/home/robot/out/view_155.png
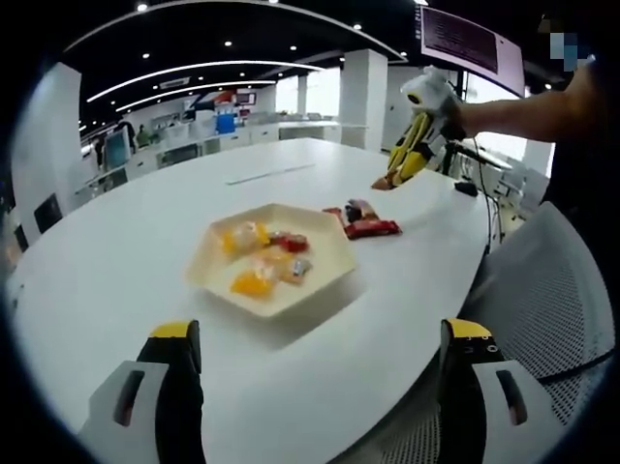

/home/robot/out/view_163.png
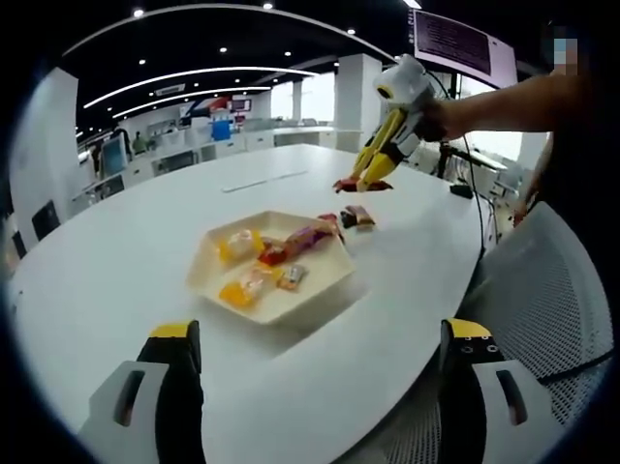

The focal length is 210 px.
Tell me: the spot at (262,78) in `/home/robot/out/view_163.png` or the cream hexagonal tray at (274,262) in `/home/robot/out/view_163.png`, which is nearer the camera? The cream hexagonal tray at (274,262) in `/home/robot/out/view_163.png`
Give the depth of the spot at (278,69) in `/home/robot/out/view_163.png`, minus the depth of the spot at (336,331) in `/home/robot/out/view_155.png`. 158.3 inches
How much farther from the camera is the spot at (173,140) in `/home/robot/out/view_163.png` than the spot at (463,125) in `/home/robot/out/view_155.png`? 56.0 inches
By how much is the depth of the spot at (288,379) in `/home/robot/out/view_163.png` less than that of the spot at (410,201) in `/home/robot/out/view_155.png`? 12.3 inches
